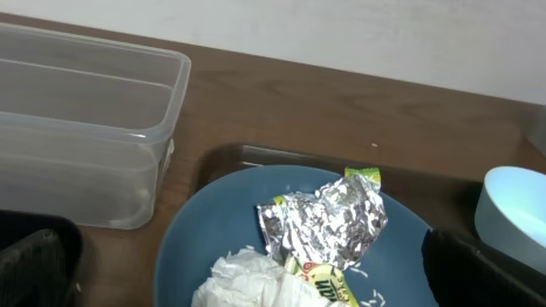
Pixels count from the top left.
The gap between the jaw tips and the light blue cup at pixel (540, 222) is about three hundred ninety-two millimetres.
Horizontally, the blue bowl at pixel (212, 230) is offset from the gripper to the left.
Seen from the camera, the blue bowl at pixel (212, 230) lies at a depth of two hundred seventy-two millimetres.
